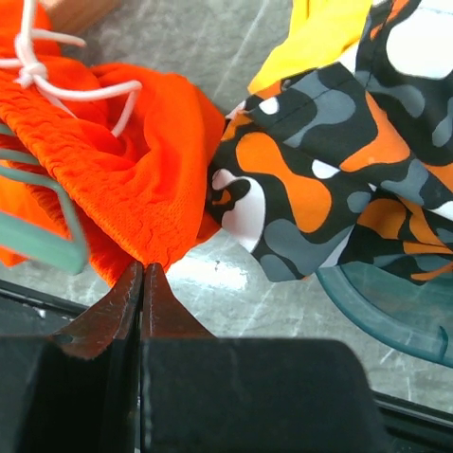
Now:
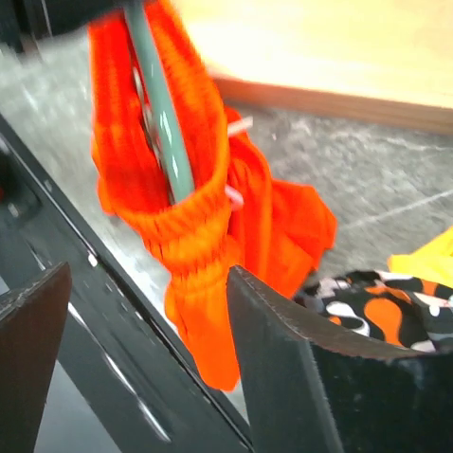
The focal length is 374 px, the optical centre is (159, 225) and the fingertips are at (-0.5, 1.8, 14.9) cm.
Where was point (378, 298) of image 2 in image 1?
[241, 140]
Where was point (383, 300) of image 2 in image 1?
[246, 138]
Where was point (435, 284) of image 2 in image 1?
[280, 81]
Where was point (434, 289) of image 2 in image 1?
[280, 85]
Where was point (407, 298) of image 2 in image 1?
[249, 116]
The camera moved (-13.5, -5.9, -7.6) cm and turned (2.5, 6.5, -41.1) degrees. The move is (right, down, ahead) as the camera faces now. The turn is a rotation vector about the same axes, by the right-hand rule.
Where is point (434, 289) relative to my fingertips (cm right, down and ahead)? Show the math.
In image 1: (280, 85)
Lens distortion: small
Without the rotation = (280, 85) rotated by (-2.5, -6.5, 41.1) degrees = (290, 201)
Parallax in x = 290 - 434 = -144 px
Pixels from centre = 290 - 159 = 131 px
Depth = (focal length * move right - pixels from centre * move ahead) / parallax = (374 * (-13.5) - 131 * (-7.6)) / (-144) = (-5049 - (-995.6)) / (-144) = -4053.4 / (-144) = 28.1 cm
Right of the camera ≈ 21.0 cm
Down from the camera ≈ 4.9 cm
From the fingertips = (right, down, depth) - fingertips = (21.0, 4.9, 28.1) - (-0.5, 1.8, 14.9) = (21.5, 3.1, 13.2) cm
Between the fingers? no
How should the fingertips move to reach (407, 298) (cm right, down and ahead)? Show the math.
In image 1: (249, 116)
Lens distortion: small
Without the rotation = (249, 116) rotated by (-2.5, -6.5, 41.1) degrees = (250, 203)
Parallax in x = 250 - 407 = -157 px
Pixels from centre = 250 - 159 = 91 px
Depth = (focal length * move right - pixels from centre * move ahead) / parallax = (374 * (-13.5) - 91 * (-7.6)) / (-157) = (-5049 - (-691.6)) / (-157) = -4357.4 / (-157) = 27.8 cm
Right of the camera ≈ 18.8 cm
Down from the camera ≈ 5.5 cm
From the fingertips = (right, down, depth) - fingertips = (18.8, 5.5, 27.8) - (-0.5, 1.8, 14.9) = (19.3, 3.7, 12.9) cm
Between the fingers? no
